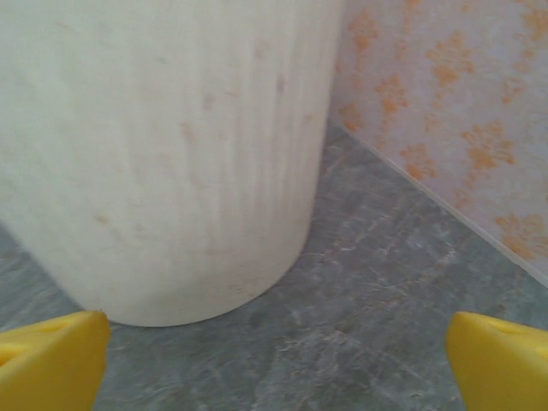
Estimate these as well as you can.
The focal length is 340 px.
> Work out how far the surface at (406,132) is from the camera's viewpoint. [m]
about 0.412 meters
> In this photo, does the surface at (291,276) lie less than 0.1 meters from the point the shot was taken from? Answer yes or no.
no
